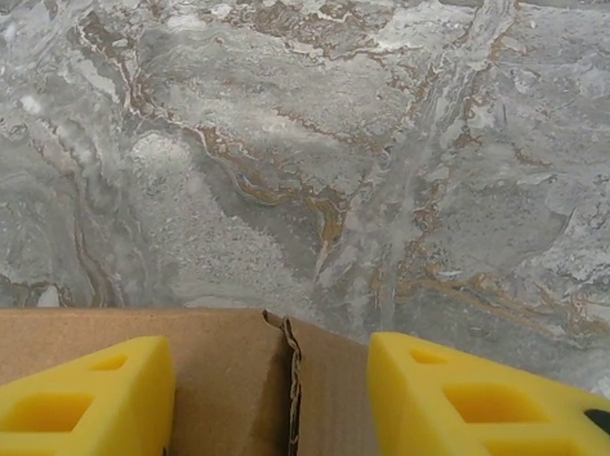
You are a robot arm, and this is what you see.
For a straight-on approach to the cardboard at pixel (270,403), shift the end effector 0.000 meters to the left and 0.006 meters down.
